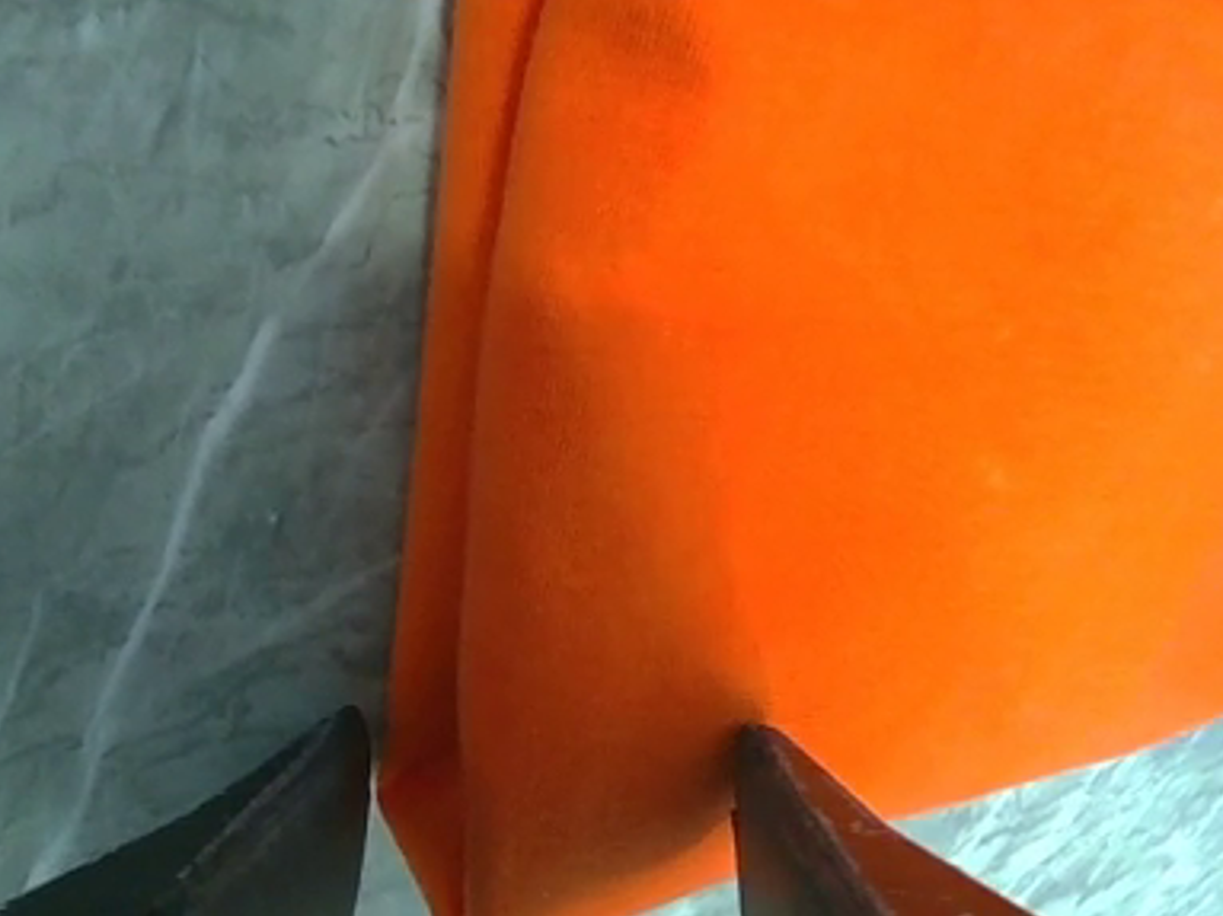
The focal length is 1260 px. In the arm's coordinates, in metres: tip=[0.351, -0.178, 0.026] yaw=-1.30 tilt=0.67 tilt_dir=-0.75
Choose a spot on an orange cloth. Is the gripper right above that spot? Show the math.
Orange cloth: pixel (959, 253)
Going straight down, the gripper lands at: (546, 746)
Error right in the image ≈ 0.056 m
Error up in the image ≈ 0.051 m
Image right, in the arm's axes = (cos(yaw), sin(yaw)) = (cos(-1.30), sin(-1.30)) = (0.267, -0.964)
Image up, in the arm's axes = (-sin(yaw), cos(yaw)) = (0.964, 0.267)
Move = error right × image right + error up × image up = 0.056 × (0.267, -0.964) + 0.051 × (0.964, 0.267) = (0.064, -0.040) m
Target = tip + move = (0.351, -0.178) + (0.064, -0.040) = (0.415, -0.218) m
Length of the move = √(0.064² + (-0.040)²) = 0.075 m
Lined up (within 0.02 m)? 0.075 ≥ 0.02, so no
